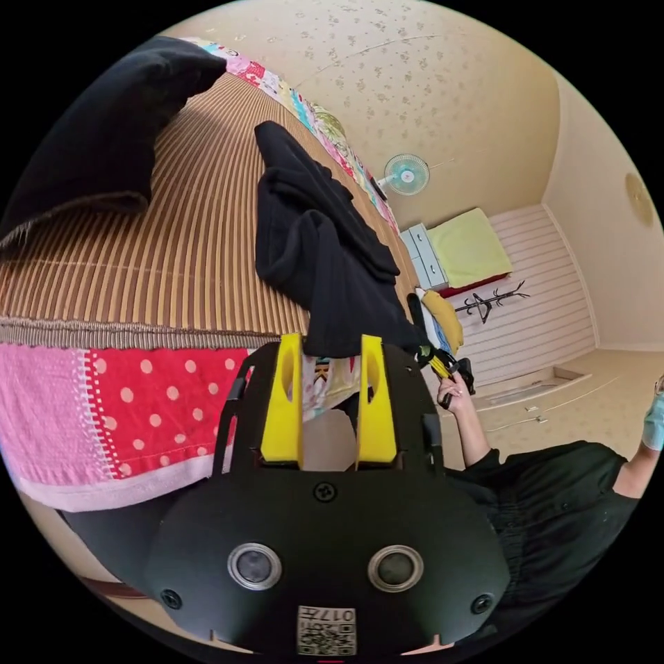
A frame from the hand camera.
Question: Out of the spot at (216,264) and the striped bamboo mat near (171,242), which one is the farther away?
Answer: spot at (216,264)

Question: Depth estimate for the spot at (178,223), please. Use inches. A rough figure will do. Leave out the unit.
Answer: 5

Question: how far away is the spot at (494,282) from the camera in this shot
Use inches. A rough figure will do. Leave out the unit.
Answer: 79

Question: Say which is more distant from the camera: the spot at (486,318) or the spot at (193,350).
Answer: spot at (486,318)

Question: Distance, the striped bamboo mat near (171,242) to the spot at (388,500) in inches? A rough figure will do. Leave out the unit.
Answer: 7

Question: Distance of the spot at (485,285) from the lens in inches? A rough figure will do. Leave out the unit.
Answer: 82

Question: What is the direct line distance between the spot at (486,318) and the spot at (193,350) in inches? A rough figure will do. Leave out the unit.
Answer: 109

